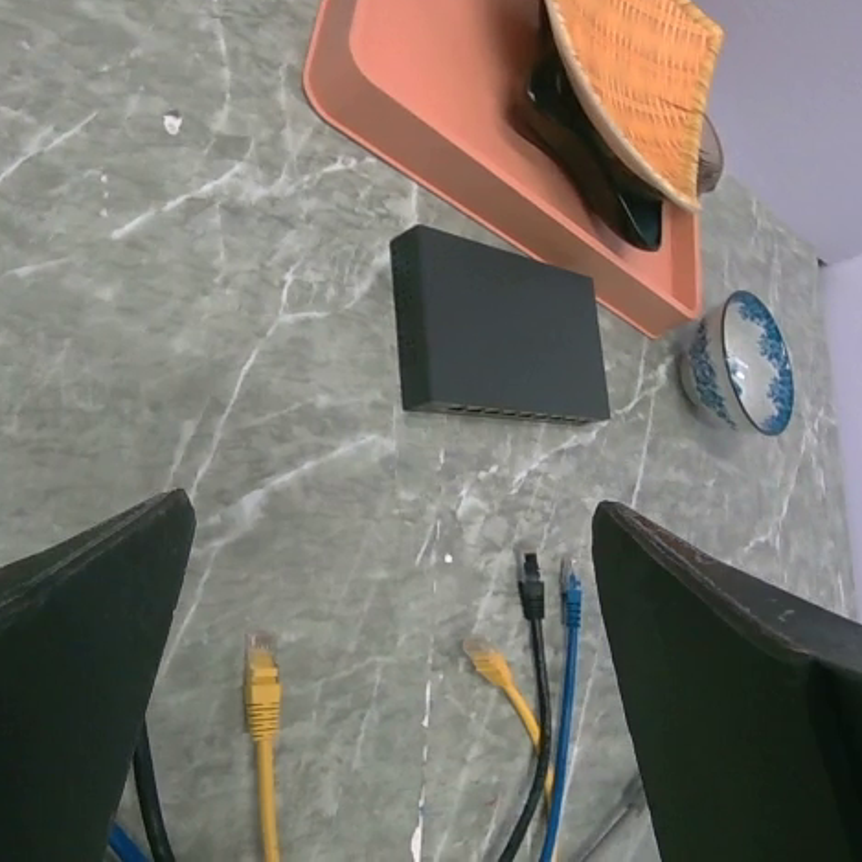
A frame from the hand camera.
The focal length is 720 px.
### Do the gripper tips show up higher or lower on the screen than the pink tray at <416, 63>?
Lower.

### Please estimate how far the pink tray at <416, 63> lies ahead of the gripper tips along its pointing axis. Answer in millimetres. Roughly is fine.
About 363 mm.

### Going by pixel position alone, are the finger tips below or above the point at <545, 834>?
Above.

